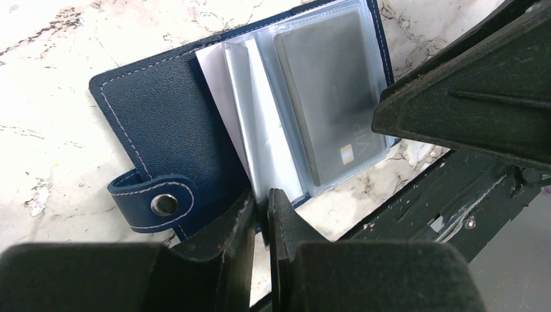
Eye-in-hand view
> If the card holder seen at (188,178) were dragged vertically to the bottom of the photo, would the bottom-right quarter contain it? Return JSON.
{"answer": "no"}
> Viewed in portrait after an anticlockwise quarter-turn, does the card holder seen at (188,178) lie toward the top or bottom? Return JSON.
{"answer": "bottom"}
